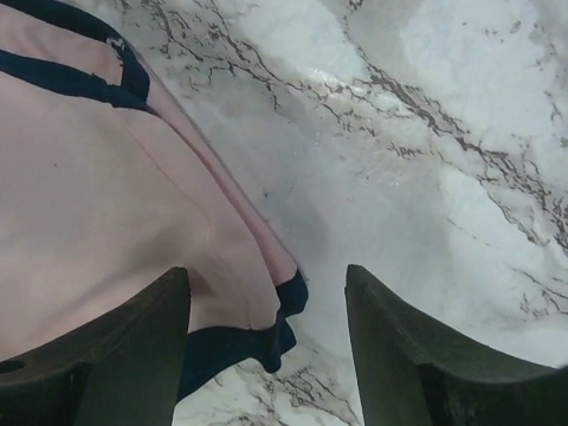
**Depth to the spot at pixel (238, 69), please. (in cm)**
approximately 15.4 cm

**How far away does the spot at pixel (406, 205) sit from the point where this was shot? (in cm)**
approximately 17.1 cm

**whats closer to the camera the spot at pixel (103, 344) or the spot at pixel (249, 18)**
the spot at pixel (103, 344)

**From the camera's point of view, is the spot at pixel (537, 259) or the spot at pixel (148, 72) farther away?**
the spot at pixel (537, 259)

